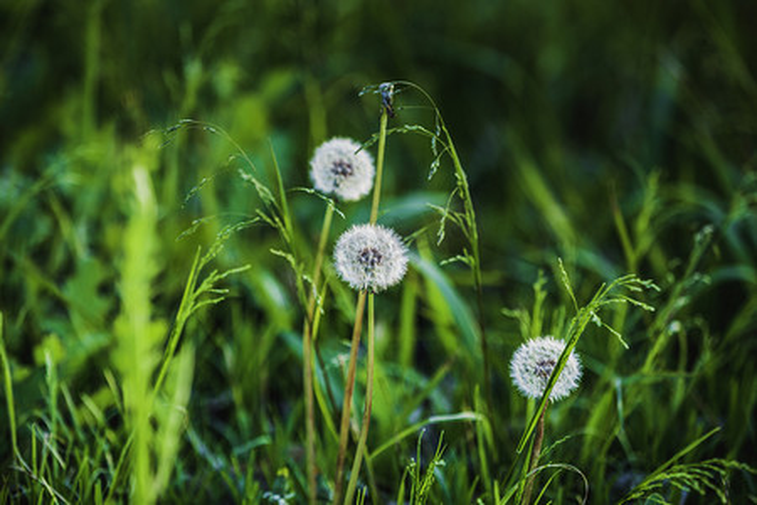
- depth at the dandelion stem @ 379,167: 535 mm.
- the dandelion seed @ 370,258 observed depth: 514 mm.
- estimated 3D distance, the dandelion stem @ 379,167 to the dandelion seed @ 370,258: 53 mm.
- pixel 471,361 to pixel 350,186 dist: 218 mm.
